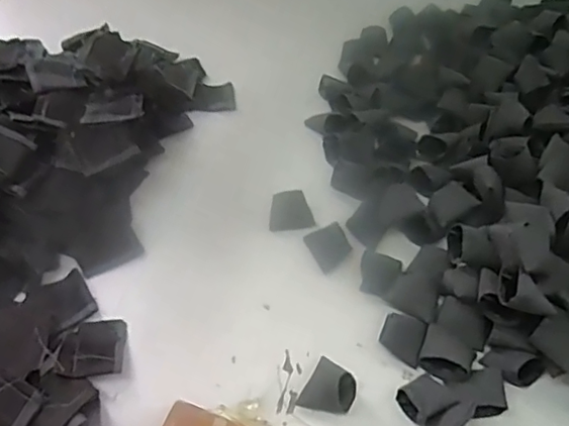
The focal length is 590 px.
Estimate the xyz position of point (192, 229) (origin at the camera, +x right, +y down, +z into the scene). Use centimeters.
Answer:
(-8.6, 1.6, 54.8)

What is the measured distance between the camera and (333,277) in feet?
1.707

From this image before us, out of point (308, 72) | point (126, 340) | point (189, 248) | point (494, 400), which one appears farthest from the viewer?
point (308, 72)

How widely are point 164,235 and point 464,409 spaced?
293mm

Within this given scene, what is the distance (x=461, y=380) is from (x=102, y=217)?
335mm

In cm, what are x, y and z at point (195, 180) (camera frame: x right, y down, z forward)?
(-8.9, -3.3, 59.0)

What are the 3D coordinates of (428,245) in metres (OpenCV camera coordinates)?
(0.129, 0.030, 0.528)

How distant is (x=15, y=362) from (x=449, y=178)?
407mm

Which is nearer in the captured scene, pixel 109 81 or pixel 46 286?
pixel 46 286

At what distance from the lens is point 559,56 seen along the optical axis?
2.118ft

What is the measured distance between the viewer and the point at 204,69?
0.707m

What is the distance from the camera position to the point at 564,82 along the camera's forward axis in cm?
63.2

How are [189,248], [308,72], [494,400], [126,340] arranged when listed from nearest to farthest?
[494,400] → [126,340] → [189,248] → [308,72]

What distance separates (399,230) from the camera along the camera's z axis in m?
0.541

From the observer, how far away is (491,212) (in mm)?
542

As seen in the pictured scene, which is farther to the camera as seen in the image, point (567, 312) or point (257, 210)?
point (257, 210)

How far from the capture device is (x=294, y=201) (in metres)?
0.550

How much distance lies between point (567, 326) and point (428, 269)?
120 mm

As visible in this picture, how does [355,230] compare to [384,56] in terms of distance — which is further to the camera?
[384,56]

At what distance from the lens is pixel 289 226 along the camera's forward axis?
0.551m

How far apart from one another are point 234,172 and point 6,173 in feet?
0.688

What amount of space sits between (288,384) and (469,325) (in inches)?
6.13

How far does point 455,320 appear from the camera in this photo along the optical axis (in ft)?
1.584
